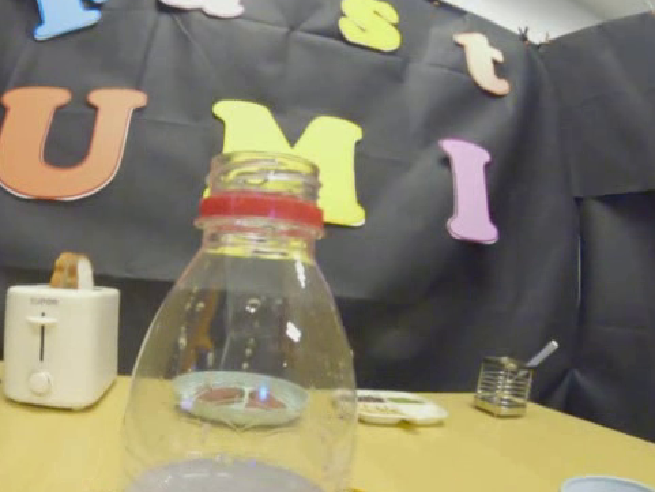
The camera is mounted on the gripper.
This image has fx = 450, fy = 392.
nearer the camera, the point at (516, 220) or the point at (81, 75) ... the point at (81, 75)
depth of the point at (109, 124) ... 81 cm
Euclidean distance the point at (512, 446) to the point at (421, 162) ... 77 cm
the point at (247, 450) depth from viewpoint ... 9 cm
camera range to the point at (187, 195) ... 83 cm
